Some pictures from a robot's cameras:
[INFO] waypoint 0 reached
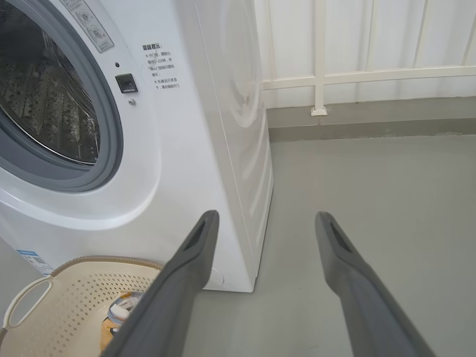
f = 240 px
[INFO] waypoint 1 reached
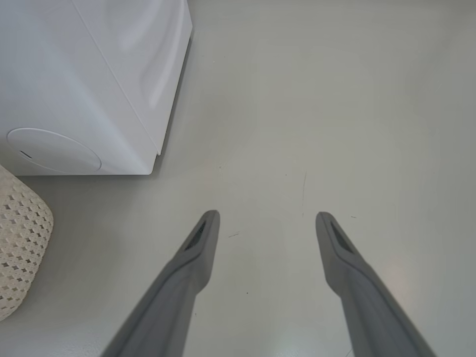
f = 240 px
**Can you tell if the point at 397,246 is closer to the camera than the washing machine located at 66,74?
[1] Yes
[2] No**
[2]

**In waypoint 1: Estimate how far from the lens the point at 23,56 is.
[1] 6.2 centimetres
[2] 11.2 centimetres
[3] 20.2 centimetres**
[3]

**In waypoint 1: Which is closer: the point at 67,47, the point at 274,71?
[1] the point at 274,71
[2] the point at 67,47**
[2]

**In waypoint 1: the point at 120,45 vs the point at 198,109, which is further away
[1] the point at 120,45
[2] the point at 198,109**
[2]

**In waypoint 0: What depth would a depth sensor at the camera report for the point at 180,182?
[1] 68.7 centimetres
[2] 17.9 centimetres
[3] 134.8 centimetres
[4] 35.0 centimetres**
[4]

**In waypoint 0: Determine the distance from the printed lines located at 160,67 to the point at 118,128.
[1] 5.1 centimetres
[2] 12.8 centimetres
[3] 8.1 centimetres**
[2]

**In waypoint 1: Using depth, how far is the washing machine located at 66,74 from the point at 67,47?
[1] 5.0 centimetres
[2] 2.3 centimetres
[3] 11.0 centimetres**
[2]

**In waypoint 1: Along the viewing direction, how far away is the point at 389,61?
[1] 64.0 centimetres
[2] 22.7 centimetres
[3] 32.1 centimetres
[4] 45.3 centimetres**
[4]

